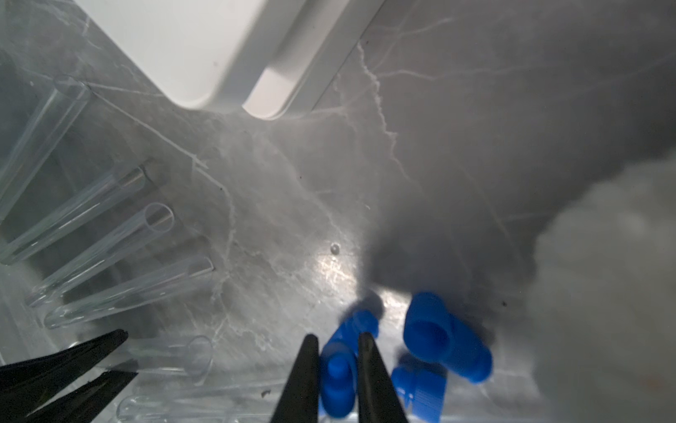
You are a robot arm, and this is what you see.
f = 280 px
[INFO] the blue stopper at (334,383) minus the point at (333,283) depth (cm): -4
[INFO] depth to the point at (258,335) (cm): 14
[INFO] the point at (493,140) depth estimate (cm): 9
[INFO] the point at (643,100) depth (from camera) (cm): 8
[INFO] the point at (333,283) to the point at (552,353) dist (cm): 8
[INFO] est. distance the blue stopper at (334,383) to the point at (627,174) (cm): 10
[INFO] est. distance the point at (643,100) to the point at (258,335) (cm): 17
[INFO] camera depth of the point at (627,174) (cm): 8
